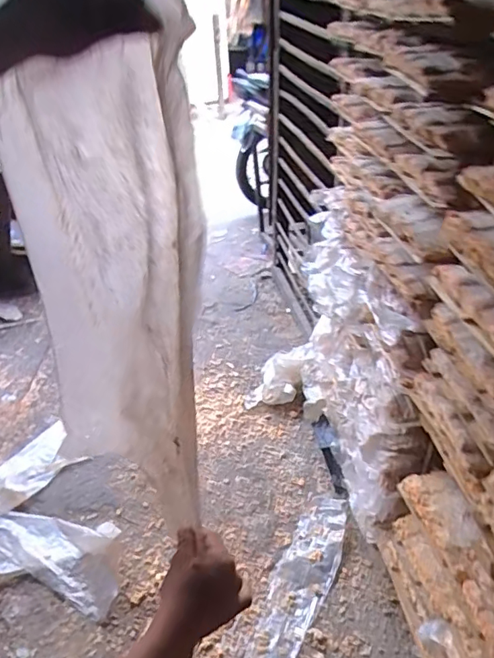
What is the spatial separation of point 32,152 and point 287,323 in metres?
1.924

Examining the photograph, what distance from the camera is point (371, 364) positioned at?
117.2 cm

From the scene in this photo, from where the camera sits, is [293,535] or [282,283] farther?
[282,283]

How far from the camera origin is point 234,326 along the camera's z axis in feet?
7.972

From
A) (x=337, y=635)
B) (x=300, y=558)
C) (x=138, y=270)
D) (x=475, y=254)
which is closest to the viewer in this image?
(x=138, y=270)

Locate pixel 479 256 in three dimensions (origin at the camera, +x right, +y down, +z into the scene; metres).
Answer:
(0.296, -0.092, 0.634)

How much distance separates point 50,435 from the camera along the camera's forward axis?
1808mm

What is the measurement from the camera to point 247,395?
6.395 feet

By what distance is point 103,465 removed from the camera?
1708 millimetres

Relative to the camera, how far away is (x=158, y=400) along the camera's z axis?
0.596m

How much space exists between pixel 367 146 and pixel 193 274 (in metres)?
0.874

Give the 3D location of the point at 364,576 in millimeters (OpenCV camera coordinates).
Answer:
(328, 689, 1373)

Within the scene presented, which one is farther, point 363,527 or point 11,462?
point 11,462

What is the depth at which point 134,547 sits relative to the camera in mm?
1467

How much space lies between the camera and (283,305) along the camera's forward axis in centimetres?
254.4

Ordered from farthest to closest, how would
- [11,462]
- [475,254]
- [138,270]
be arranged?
[11,462]
[475,254]
[138,270]

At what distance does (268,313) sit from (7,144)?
1.991 meters

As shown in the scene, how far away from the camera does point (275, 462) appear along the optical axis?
66.67 inches

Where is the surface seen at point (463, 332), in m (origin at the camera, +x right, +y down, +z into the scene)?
(0.320, 0.006, 0.735)

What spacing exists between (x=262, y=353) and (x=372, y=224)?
114.8 cm

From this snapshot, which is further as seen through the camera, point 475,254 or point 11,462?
point 11,462

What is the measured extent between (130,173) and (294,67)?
1.838 metres

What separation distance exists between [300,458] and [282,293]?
110.3cm
